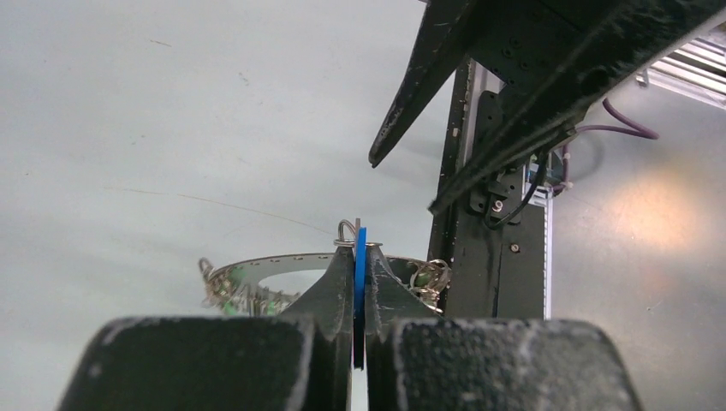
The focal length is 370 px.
Q: What's the depth to the spot at pixel [608, 177] (millimetres)?
A: 527 mm
Q: Range to the spot at pixel [336, 171] (millimetres)?
A: 446 mm
Q: Compute the norm of the vector from the spot at pixel [538, 178] to the spot at pixel [122, 213]. (Unit: millimetres)
A: 489 mm
Q: Which object, the spot at pixel [44, 198] or the spot at pixel [467, 130], has more distance to the camera?
A: the spot at pixel [467, 130]
Q: From where the camera sits, does the spot at pixel [122, 213] lie nearer than the spot at pixel [538, 178]? (yes/no)
A: yes
